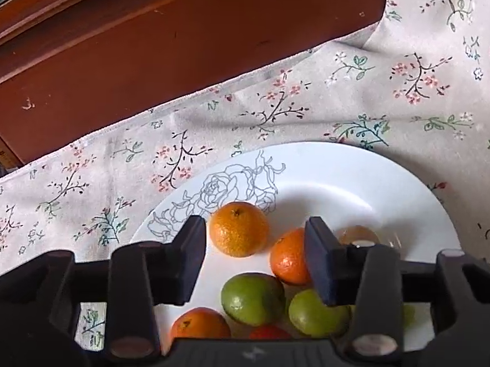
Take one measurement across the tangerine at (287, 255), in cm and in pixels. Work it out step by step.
Real size ≈ 2.7 cm
Endpoints: (285, 233), (291, 285)
Size in pixels = sqrt((291 - 285)^2 + (285 - 233)^2) = 52 px
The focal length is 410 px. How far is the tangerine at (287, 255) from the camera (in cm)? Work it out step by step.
Distance = focal length * real size / size in pixels = 410 * 2.7 / 52 = 21.3 cm
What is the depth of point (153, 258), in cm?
9.6
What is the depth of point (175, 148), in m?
0.324
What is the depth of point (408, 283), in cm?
8.7
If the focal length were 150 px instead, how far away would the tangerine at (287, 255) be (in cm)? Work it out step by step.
Distance = focal length * real size / size in pixels = 150 * 2.7 / 52 = 7.8 cm
